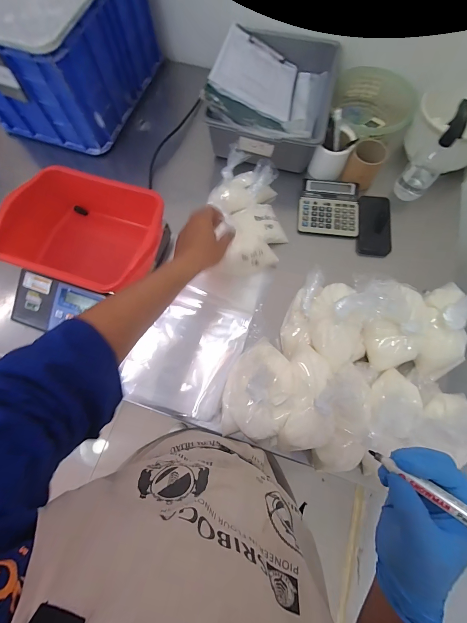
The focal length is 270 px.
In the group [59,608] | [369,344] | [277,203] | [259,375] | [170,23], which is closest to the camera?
[59,608]

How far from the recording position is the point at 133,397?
1.791 ft

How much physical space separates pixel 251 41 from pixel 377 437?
107.3cm

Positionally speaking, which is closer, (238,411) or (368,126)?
(238,411)

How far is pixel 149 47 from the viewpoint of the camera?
0.847 meters

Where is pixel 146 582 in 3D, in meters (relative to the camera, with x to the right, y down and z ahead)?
(-0.055, 0.171, 0.169)

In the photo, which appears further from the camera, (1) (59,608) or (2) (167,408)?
(2) (167,408)

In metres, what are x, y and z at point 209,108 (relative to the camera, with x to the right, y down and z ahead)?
(-0.062, -0.518, 0.685)

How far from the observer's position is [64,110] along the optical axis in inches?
27.42

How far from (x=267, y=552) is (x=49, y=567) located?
0.596ft

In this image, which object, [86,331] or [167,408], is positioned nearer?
[86,331]

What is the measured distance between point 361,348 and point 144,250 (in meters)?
0.458

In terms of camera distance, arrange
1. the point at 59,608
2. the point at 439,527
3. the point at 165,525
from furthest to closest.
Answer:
the point at 439,527
the point at 165,525
the point at 59,608

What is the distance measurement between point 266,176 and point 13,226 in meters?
0.556

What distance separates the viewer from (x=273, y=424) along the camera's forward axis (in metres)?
0.474

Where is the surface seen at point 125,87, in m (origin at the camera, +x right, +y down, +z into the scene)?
(-0.323, -0.670, 0.801)

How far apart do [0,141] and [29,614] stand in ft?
3.845

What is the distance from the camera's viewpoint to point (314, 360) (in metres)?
0.487

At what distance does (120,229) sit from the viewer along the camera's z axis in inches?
26.73

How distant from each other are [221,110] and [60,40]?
356mm

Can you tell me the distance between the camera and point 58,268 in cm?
60.5

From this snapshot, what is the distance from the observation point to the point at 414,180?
70.8cm

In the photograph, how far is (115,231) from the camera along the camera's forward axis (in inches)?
26.50
